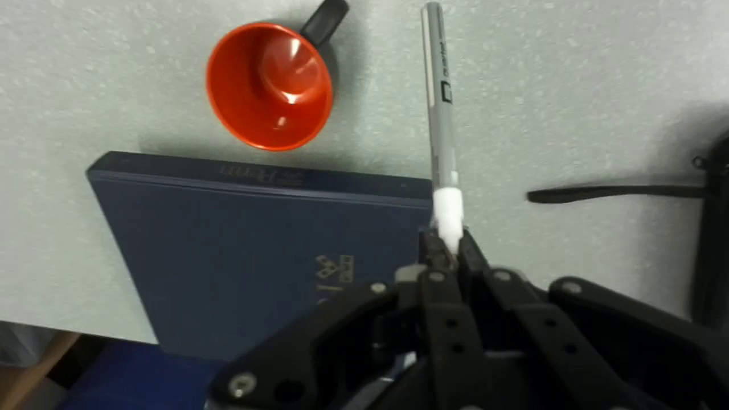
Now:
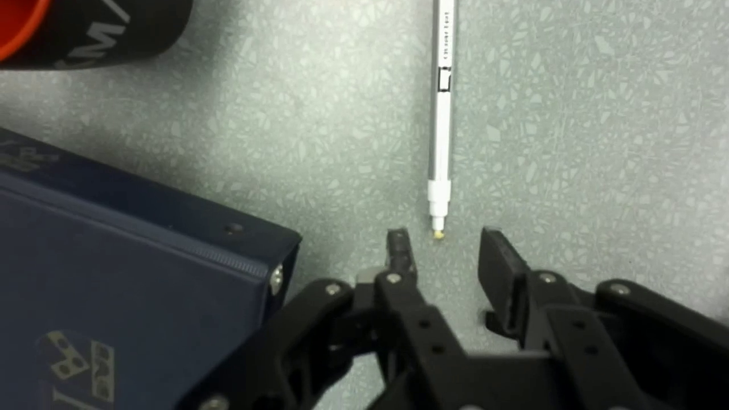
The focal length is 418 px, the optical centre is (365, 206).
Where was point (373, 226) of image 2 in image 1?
[459, 163]
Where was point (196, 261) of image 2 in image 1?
[398, 206]
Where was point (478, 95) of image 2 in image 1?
[508, 82]
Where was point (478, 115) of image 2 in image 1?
[509, 92]
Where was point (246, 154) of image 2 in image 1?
[380, 141]
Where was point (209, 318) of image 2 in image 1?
[405, 229]
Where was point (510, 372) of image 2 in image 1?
on the gripper
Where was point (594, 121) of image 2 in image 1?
[573, 82]
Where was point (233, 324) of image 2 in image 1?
[418, 229]
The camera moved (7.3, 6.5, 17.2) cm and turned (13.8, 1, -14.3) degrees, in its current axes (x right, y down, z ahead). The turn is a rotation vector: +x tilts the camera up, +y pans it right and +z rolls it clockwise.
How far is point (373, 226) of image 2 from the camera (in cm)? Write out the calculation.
Match in image 1: (459, 163)
Lens distortion: small
Without the rotation = (459, 163) rotated by (-13.8, -1, 14.3) degrees = (448, 287)
Shift in x = 448 - 373 = 75 px
Pixels from centre = 448 - 365 = 83 px
Depth = (focal length * move right - pixels from centre * move ahead) / shift = (418 * 7.3 - 83 * 17.2) / 75 = (3051.4 - 1427.6) / 75 = 1623.8 / 75 = 21.7 cm
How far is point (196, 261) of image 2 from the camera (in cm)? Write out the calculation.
Match in image 1: (398, 206)
Lens distortion: small
Without the rotation = (398, 206) rotated by (-13.8, -1, 14.3) degrees = (378, 315)
Shift in x = 378 - 196 = 182 px
Pixels from centre = 378 - 365 = 13 px
Depth = (focal length * move right - pixels from centre * move ahead) / shift = (418 * 7.3 - 13 * 17.2) / 182 = (3051.4 - 223.6) / 182 = 2827.8 / 182 = 15.5 cm
